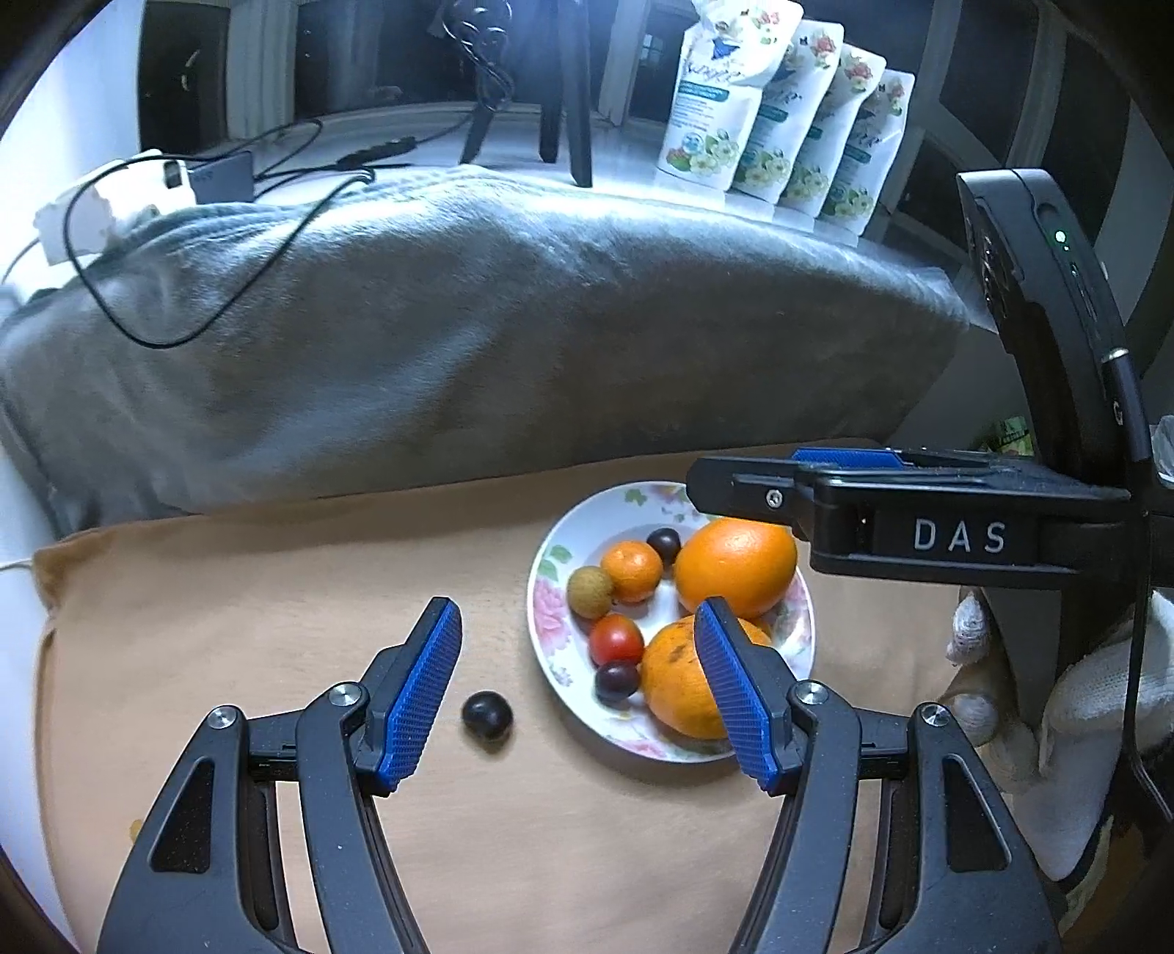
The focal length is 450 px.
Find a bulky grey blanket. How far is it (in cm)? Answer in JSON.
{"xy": [478, 331], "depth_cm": 20.8}
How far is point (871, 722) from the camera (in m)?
0.066
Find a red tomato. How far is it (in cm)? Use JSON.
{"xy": [615, 639], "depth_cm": 23.1}
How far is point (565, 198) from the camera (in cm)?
19.5
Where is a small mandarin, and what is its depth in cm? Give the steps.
Location: (632, 569)
Edge pixels: (622, 541), (646, 599)
Span in the image = sqrt((646 - 622)**2 + (599 - 541)**2) = 63 px
Real span ~ 3.8 cm
Distance from the camera = focal length * real span / span in the image = 450 * 3.8 / 63 = 27.1 cm
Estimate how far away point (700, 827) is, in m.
0.189
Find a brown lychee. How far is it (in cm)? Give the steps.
Location: (589, 591)
Edge pixels: (589, 566), (589, 621)
Span in the image = 621 - 566 = 55 px
Real span ~ 3.1 cm
Distance from the camera = focal length * real span / span in the image = 450 * 3.1 / 55 = 25.4 cm
